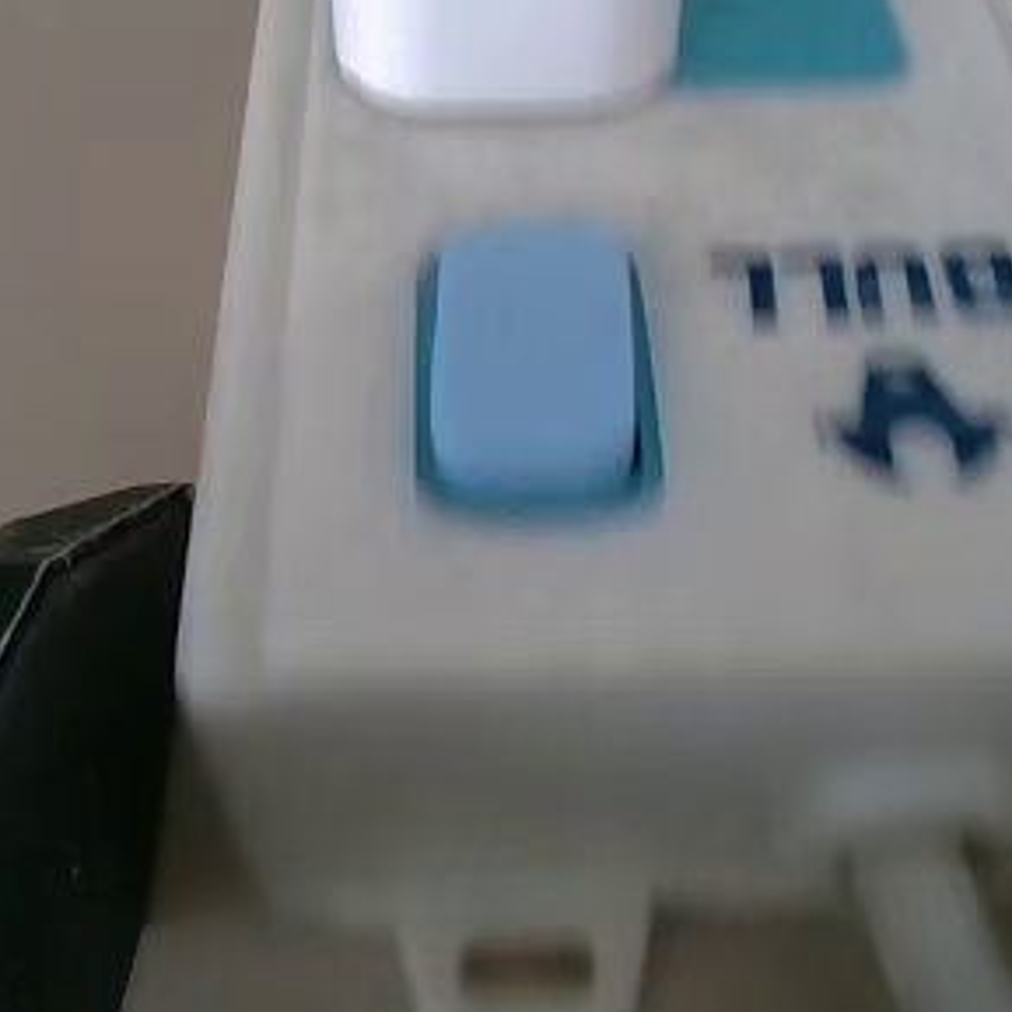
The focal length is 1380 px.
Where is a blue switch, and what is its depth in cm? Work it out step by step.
Pixel: (537, 369)
Opposite edges: (414, 369), (649, 369)
Span in the image = 649 − 414 = 235 px
Physical span ≈ 1.4 cm
Depth = focal length × physical span / span in the image = 1380 × 1.4 / 235 = 8.2 cm
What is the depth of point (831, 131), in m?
0.096
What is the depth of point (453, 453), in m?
0.074
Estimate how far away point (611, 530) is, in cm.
7.6
